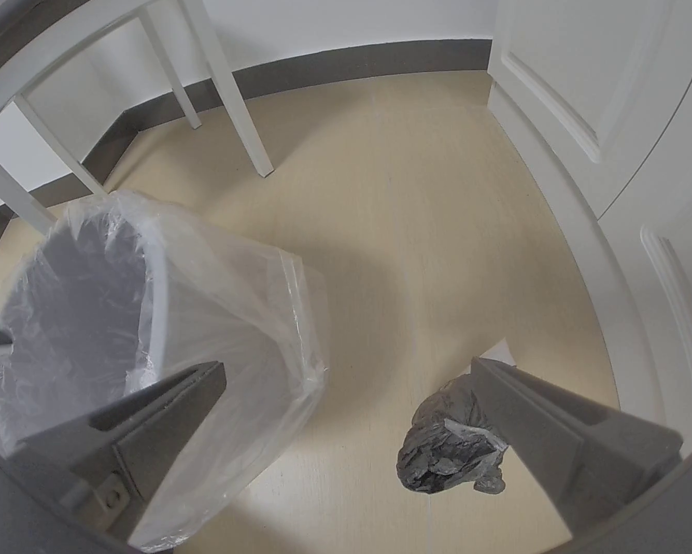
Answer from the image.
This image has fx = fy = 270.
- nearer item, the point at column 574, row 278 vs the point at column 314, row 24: The point at column 574, row 278
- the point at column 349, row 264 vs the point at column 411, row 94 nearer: The point at column 349, row 264
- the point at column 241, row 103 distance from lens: 35 cm
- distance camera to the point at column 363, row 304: 35 cm
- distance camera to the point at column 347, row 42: 52 cm
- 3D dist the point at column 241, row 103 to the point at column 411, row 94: 42 cm
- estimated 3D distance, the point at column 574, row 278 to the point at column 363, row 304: 31 cm
